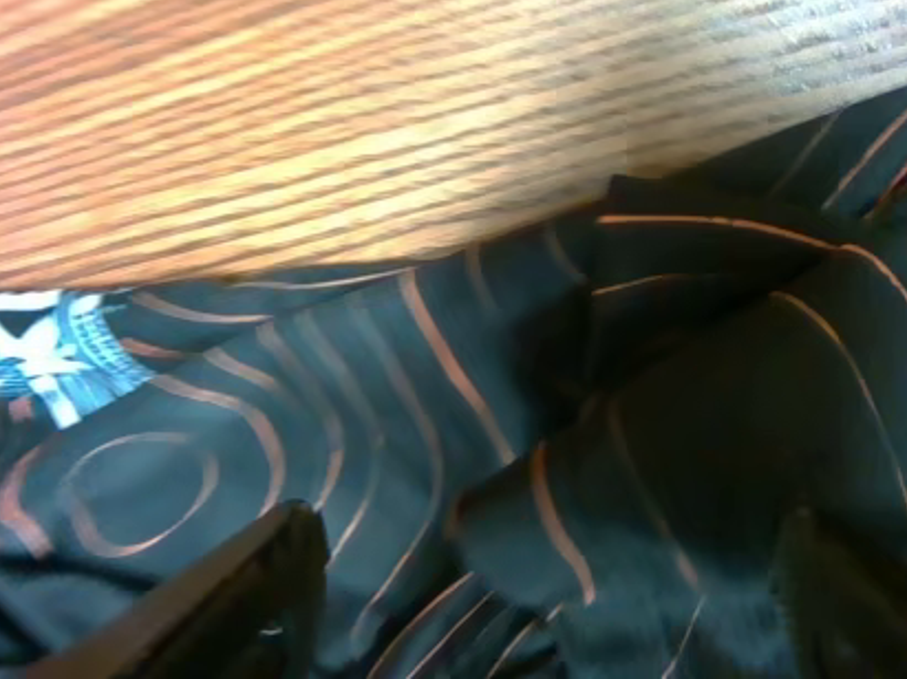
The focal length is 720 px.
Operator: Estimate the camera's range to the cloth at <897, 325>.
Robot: 9.3 centimeters
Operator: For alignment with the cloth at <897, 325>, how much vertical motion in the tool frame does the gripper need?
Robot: 2.7 centimeters up
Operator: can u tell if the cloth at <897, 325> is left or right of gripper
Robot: right
